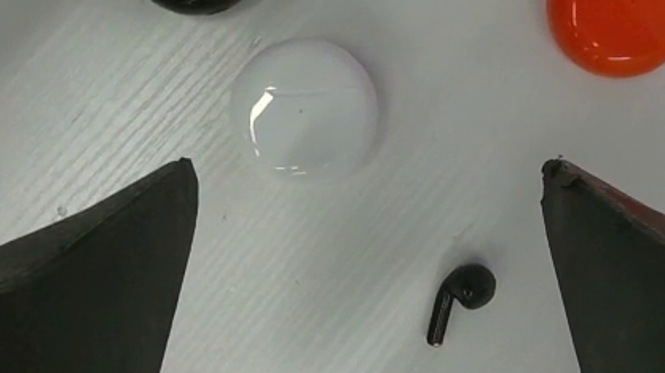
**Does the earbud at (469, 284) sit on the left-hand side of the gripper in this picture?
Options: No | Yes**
No

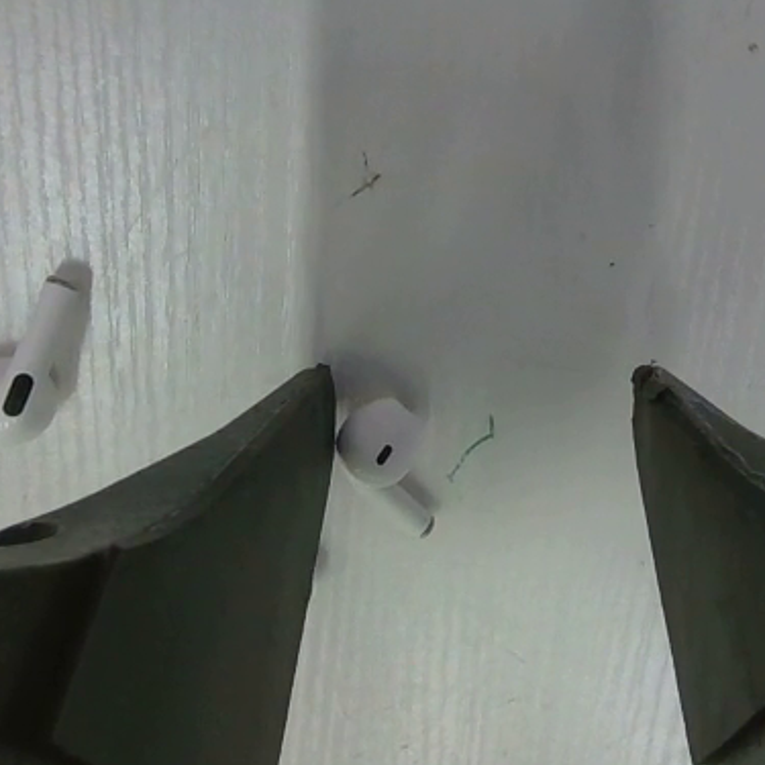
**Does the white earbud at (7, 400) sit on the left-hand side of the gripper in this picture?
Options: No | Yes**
Yes

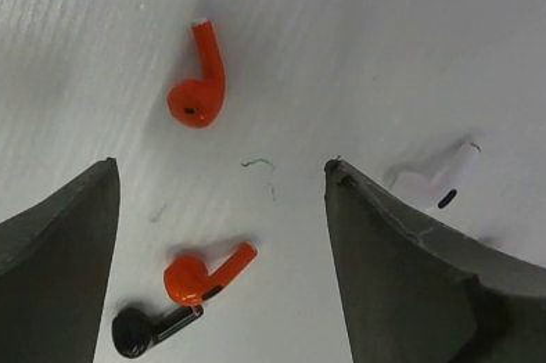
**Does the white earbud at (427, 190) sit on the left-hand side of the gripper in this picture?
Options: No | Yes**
No

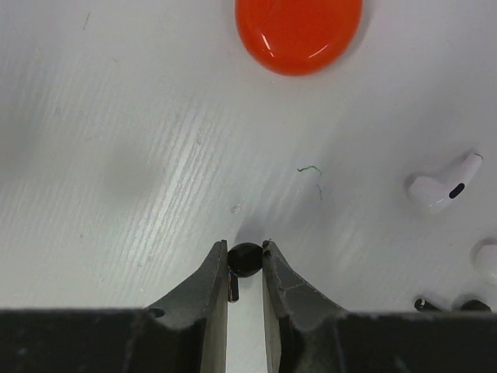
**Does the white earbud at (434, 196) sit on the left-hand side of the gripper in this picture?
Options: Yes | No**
No

